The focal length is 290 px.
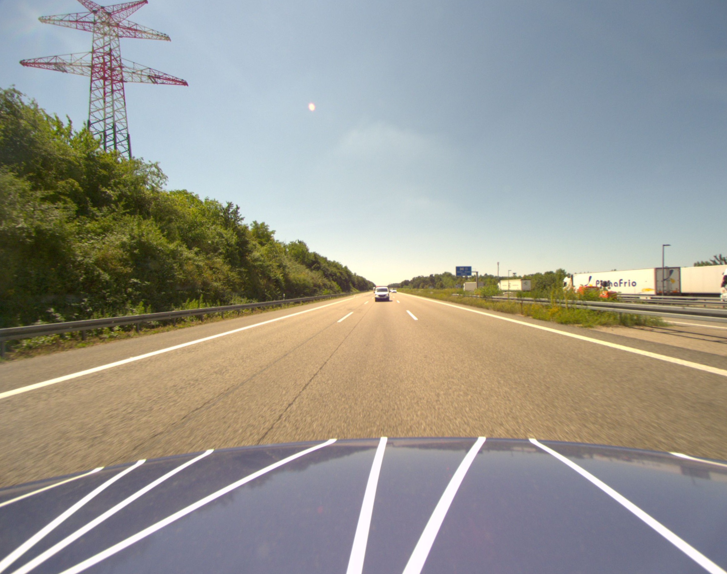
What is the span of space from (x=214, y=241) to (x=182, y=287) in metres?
9.01

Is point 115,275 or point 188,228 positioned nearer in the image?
point 115,275

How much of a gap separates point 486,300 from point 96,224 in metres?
24.2

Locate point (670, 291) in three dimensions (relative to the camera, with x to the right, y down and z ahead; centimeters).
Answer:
(3313, 45, 2867)

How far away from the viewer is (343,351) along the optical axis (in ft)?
25.9

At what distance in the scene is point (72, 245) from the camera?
13745mm

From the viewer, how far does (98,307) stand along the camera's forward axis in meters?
13.2

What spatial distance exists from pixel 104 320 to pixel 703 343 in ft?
66.4

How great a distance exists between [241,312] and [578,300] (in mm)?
20029

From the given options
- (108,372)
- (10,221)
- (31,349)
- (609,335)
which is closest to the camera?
(108,372)

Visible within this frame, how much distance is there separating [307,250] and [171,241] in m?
49.3

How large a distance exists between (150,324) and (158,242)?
7.34 metres

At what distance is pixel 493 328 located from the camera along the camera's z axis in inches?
421

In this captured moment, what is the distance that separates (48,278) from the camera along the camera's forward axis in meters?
12.0

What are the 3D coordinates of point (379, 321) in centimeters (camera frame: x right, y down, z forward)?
(86, 175, 1436)

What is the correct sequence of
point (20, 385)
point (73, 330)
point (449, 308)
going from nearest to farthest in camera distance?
point (20, 385)
point (73, 330)
point (449, 308)

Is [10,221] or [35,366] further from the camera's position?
[10,221]

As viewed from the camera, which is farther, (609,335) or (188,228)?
(188,228)

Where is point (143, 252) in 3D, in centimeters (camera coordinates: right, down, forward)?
(-1183, -188, 1679)

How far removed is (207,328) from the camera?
14.5 m

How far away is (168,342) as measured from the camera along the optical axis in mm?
10650

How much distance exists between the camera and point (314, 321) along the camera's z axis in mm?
15492

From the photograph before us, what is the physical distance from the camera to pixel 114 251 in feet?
48.5
